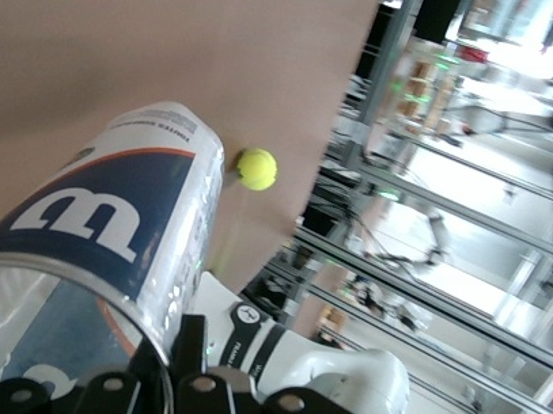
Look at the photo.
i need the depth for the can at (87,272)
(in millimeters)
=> roughly 128 mm
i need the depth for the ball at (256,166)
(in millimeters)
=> roughly 846 mm
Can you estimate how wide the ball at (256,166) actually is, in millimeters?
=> roughly 63 mm
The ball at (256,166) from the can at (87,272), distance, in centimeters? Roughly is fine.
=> roughly 73 cm
